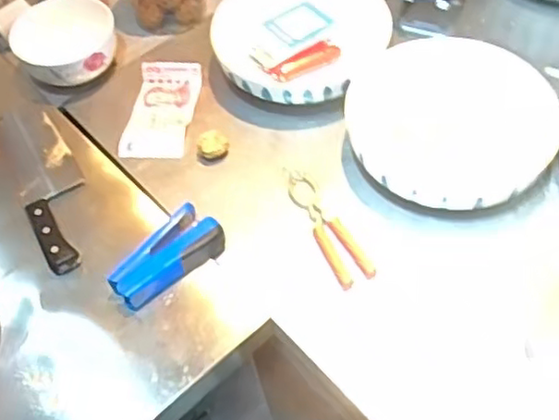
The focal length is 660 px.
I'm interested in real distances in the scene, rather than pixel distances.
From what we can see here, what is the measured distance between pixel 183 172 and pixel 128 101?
151mm

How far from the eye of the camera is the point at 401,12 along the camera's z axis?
3.046ft

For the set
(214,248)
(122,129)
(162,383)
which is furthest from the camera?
(122,129)

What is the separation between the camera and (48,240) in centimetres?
70.9

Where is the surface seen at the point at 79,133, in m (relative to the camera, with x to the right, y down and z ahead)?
(-0.250, -0.096, 0.825)

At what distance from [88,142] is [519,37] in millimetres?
619

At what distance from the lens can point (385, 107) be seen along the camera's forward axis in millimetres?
731

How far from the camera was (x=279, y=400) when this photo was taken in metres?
1.17

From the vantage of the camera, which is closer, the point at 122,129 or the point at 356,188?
the point at 356,188

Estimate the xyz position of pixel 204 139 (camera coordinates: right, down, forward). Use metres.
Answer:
(-0.089, -0.084, 0.776)

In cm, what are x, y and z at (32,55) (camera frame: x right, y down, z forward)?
(-31.5, -19.8, 84.1)

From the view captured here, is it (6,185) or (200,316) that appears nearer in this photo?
(200,316)

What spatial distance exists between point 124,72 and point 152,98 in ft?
0.23

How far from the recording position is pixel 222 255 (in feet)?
2.33

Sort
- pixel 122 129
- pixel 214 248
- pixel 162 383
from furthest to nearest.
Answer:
pixel 122 129
pixel 214 248
pixel 162 383

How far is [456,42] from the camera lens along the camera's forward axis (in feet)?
2.64

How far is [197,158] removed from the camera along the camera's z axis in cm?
79.6

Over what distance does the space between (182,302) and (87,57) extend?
361 mm

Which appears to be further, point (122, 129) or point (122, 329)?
point (122, 129)

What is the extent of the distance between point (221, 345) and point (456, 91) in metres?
0.39

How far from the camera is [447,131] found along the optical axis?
712mm

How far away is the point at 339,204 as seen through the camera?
72.7 cm

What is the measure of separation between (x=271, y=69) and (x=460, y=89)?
0.793ft
